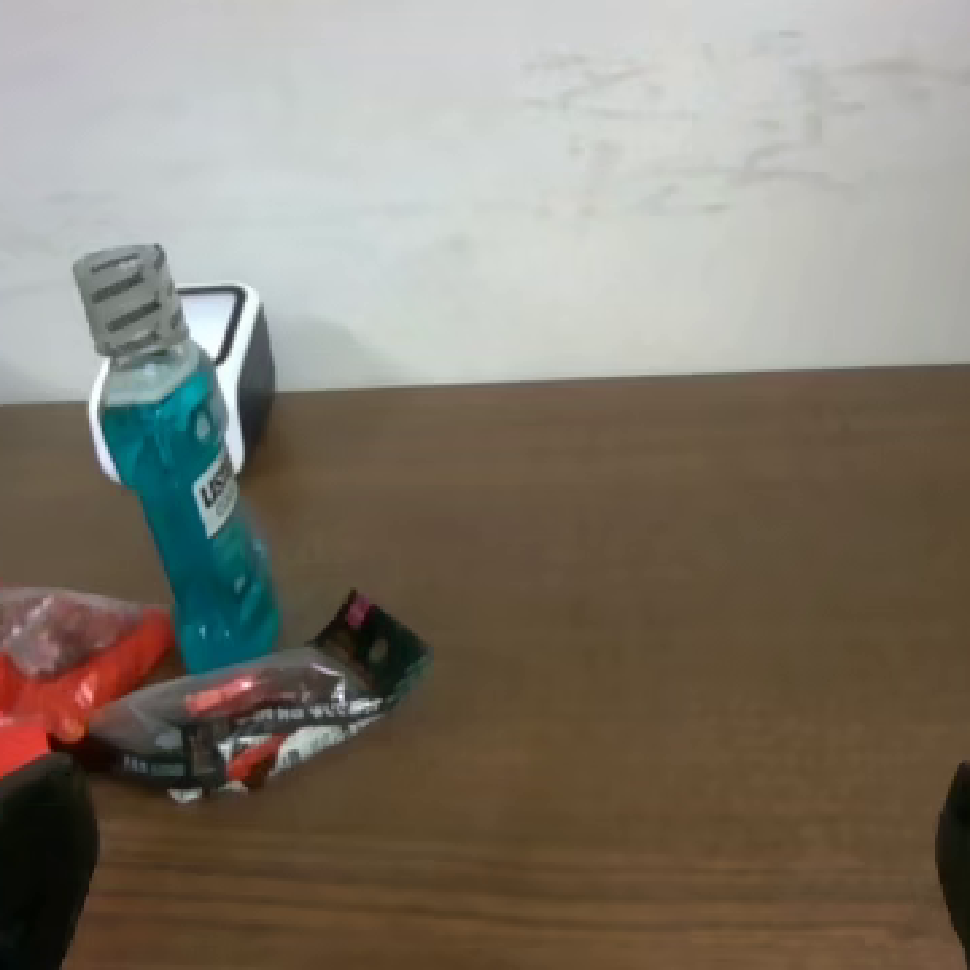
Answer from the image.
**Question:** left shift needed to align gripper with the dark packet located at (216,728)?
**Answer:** Yes.

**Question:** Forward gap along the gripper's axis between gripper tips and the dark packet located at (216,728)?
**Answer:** 17.3 cm from the fingertips.

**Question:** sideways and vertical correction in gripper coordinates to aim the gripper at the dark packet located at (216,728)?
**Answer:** It's 10.6 cm to the left and 13.7 cm down.

